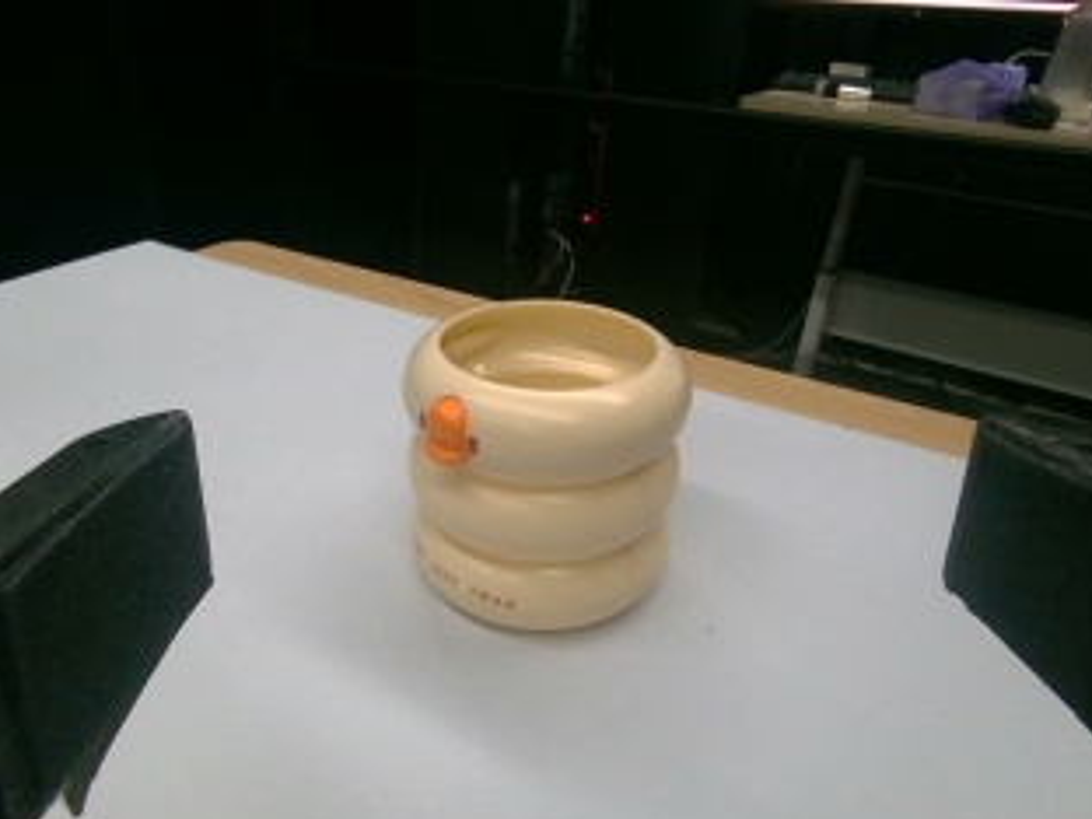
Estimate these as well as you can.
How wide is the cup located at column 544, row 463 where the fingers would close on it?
94 millimeters.
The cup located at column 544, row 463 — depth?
239 millimeters.
